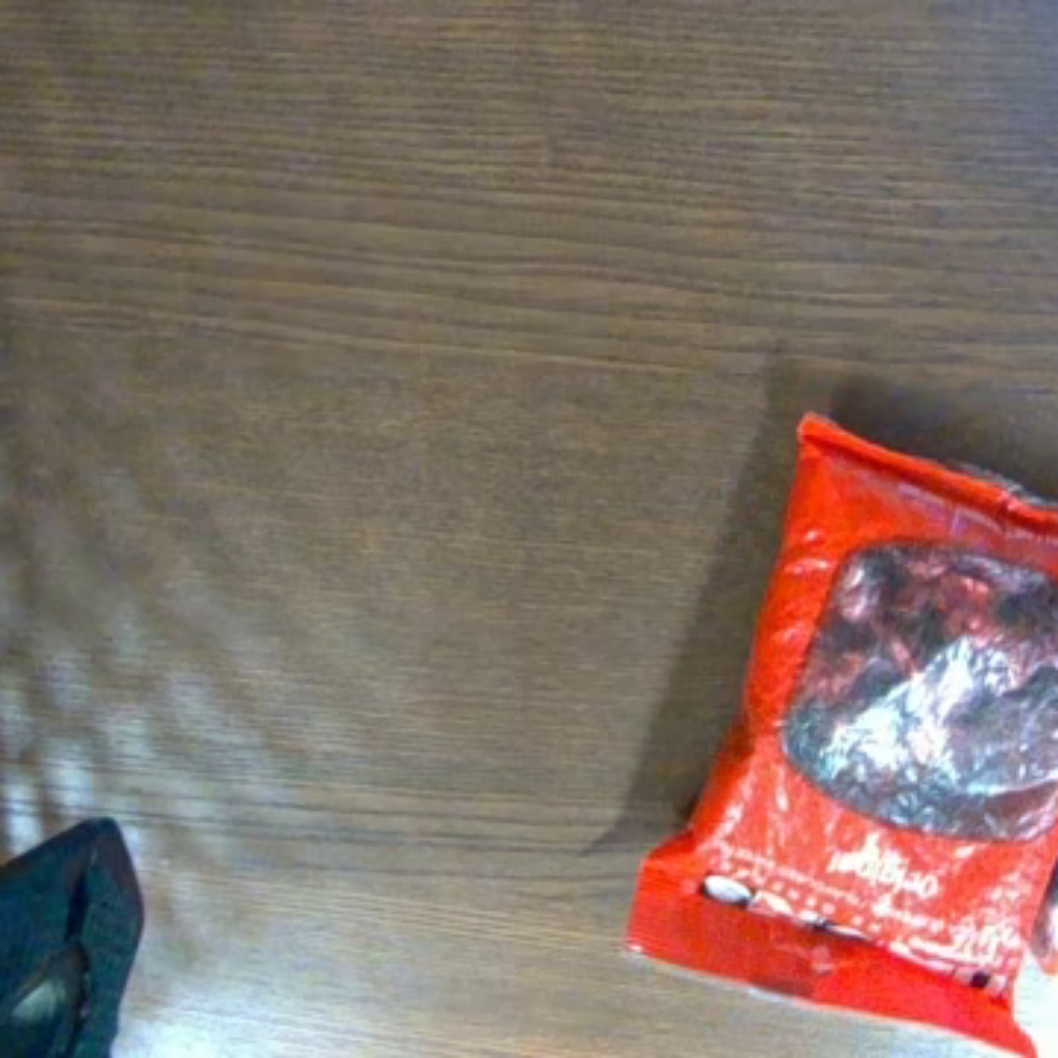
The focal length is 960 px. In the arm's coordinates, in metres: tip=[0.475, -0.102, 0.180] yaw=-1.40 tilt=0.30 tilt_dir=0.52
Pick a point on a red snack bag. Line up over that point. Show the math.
Red snack bag: pixel (971, 615)
Going straight down, the gripper lands at: (676, 534)
Offset right in the picture ≈ 0.078 m
Offset up in the picture ≈ -0.013 m
Picture right, in the arm's axes = (cos(yaw), sin(yaw)) = (cos(-1.40), sin(-1.40)) = (0.170, -0.985)
Picture up, in the arm's axes = (-sin(yaw), cos(yaw)) = (0.985, 0.170)
Move = offset right × picture right + offset up × picture up = 0.078 × (0.170, -0.985) + (-0.013) × (0.985, 0.170) = (0.000, -0.079) m
New position = tip + move = (0.475, -0.102) + (0.000, -0.079) = (0.475, -0.181) m
Distance to move = √(0.000² + (-0.079)²) = 0.079 m
Lined up before the move (within 0.02 m)? 0.079 ≥ 0.02, so no
